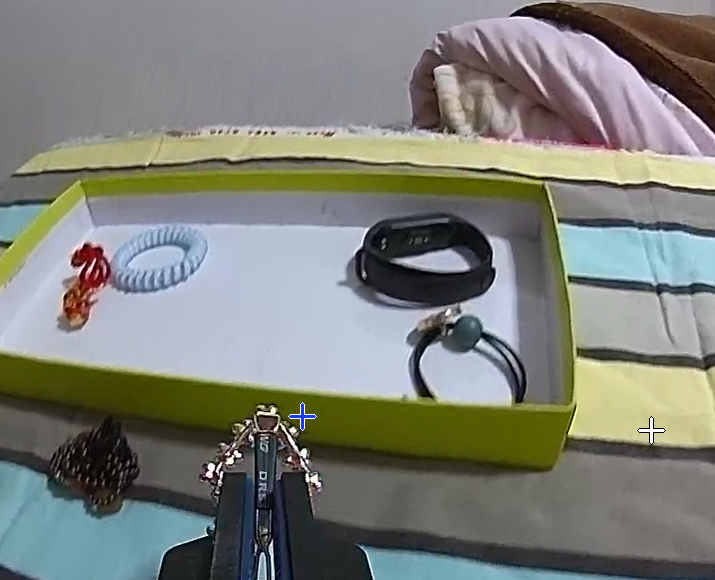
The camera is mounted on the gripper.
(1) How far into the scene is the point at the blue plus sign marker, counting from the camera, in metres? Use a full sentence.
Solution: Relative to the camera, the point at the blue plus sign marker sits at a depth of 0.213 meters.
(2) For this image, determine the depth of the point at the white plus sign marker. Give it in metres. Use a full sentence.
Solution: The depth of the point at the white plus sign marker is 0.219 meters.
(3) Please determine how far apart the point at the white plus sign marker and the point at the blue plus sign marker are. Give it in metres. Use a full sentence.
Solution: In the real scene, the point at the white plus sign marker and the point at the blue plus sign marker are separated by 0.138 meters, point to point.
